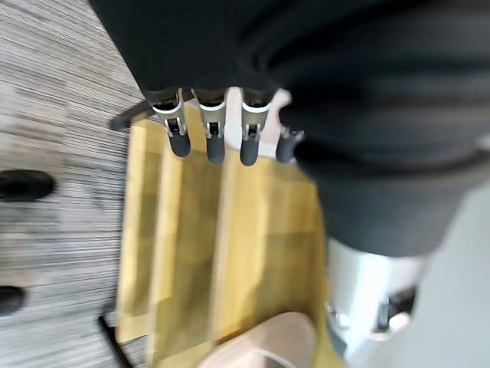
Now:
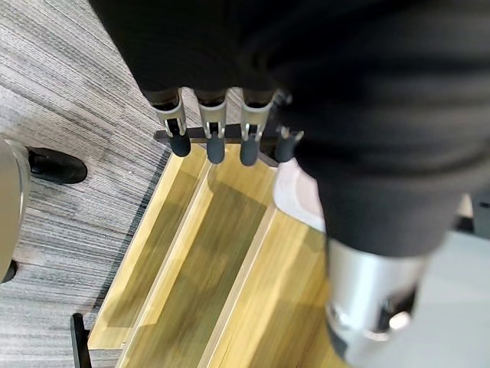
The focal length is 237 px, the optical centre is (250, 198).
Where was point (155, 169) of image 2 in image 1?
[120, 160]
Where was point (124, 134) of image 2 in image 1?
[77, 133]
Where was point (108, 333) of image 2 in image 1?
[135, 322]
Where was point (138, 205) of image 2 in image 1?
[119, 200]
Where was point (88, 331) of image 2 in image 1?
[115, 328]
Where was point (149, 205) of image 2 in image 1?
[126, 197]
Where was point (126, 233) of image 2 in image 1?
[115, 229]
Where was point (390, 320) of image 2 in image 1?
on the gripper
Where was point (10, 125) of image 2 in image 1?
out of view
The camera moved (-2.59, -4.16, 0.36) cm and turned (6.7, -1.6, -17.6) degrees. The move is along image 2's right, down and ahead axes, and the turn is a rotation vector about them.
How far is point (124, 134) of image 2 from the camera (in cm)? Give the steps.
Same point in image 1: (77, 133)
Lens distortion: small
With the camera's turn undone = (77, 133) rotated by (-6.7, 1.6, 17.6) degrees = (115, 117)
Shift in y = 117 − 134 = -17 px
Pixels from centre = 117 − 198 = -81 px
Depth = (focal length × move down − pixels from centre × move ahead) / shift = (237 × (-4.16) − (-81) × 0.36) / (-17) = (-985.92 − (-29.16)) / (-17) = -956.76 / (-17) = 56.3 cm
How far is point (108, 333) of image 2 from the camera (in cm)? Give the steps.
Same point in image 1: (135, 322)
Lens distortion: small
With the camera's turn undone = (135, 322) rotated by (-6.7, 1.6, 17.6) degrees = (99, 314)
Shift in y = 314 − 333 = -19 px
Pixels from centre = 314 − 198 = 116 px
Depth = (focal length × move down − pixels from centre × move ahead) / shift = (237 × (-4.16) − 116 × 0.36) / (-19) = (-985.92 − 41.76) / (-19) = -1027.68 / (-19) = 54.1 cm
